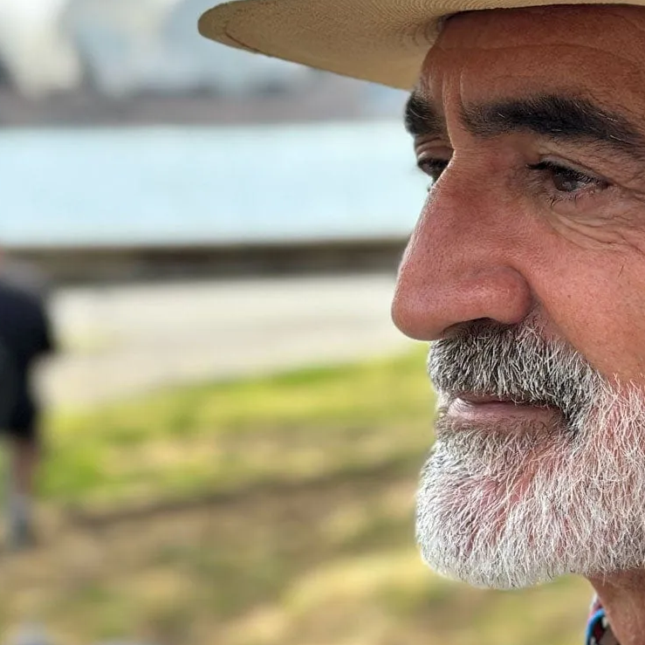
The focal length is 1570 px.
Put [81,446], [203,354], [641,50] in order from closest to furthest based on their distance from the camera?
1. [641,50]
2. [81,446]
3. [203,354]

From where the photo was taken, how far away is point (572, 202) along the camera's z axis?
1476 millimetres

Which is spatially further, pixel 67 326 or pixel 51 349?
pixel 67 326

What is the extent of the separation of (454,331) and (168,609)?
6859 mm

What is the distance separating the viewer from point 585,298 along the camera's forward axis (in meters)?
1.45

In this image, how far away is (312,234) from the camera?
21.9 metres

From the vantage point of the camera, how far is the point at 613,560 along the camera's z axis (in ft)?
4.77

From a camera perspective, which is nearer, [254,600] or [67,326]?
[254,600]

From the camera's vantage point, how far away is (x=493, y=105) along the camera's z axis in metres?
1.52

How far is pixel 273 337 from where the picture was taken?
16654 millimetres

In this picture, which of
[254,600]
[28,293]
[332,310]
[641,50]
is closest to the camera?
[641,50]

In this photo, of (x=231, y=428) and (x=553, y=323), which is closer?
(x=553, y=323)

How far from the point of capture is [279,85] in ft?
119

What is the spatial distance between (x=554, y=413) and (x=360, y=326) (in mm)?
15684

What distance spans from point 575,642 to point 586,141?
528 centimetres

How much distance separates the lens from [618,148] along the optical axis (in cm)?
147

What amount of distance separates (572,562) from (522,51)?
490 mm

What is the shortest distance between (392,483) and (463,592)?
2.41m

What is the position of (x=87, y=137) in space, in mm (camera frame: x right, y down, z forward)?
(-5839, -4605, 39435)

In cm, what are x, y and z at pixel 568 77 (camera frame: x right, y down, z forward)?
(23, -23, 148)

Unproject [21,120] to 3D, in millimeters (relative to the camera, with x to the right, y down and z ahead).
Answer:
(-7011, -4717, 36977)

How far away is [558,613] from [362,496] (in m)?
2.89

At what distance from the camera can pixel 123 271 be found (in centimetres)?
1996
